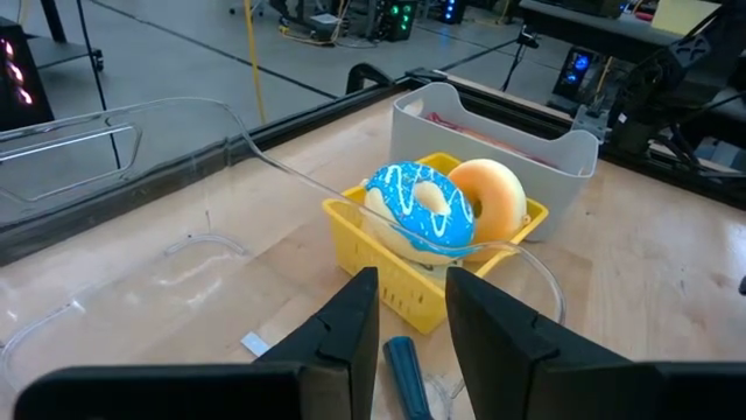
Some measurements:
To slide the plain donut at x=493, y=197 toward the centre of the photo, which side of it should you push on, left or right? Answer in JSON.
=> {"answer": "right"}
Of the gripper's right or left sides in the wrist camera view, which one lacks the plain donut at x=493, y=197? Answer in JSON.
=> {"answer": "left"}
